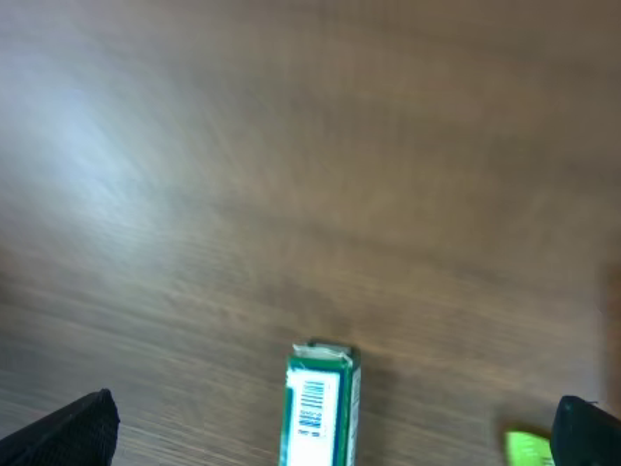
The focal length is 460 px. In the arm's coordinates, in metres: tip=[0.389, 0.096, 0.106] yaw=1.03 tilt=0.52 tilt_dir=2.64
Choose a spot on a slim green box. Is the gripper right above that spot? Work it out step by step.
Slim green box: at (320, 412)
Spot straight below the gripper: (340, 360)
Error right in the picture ~ -0.007 m
Error up in the picture ~ -0.020 m
Picture right, in the arm's axes = (cos(yaw), sin(yaw)) = (cos(1.03), sin(1.03)) = (0.515, 0.857)
Picture up, in the arm's axes = (-sin(yaw), cos(yaw)) = (-0.857, 0.515)
Move = error right * picture right + error up * picture up = -0.007 * (0.515, 0.857) + (-0.020) * (-0.857, 0.515) = (0.014, -0.016) m
Target = tip + move = (0.389, 0.096) + (0.014, -0.016) = (0.403, 0.080) m
Distance to move = sqrt(0.014**2 + (-0.016)**2) = 0.021 m
Lined up (within 0.02 m)? 0.021 >= 0.02, so no
